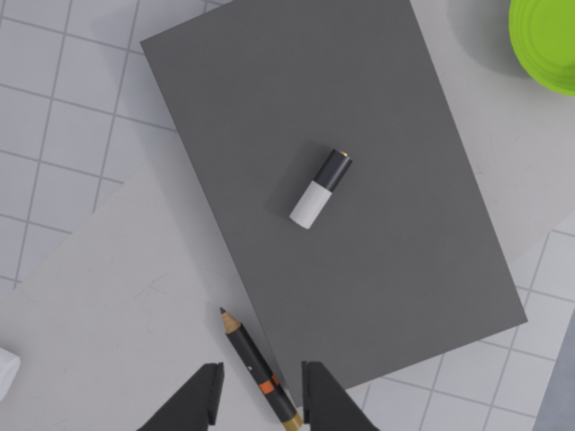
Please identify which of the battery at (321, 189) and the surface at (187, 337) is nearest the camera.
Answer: the battery at (321, 189)
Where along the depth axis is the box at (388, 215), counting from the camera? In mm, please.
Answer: 307 mm
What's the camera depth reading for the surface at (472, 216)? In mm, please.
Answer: 306 mm
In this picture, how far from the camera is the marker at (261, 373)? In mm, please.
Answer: 334 mm
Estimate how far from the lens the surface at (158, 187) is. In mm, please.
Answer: 335 mm
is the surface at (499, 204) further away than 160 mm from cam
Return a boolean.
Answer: true
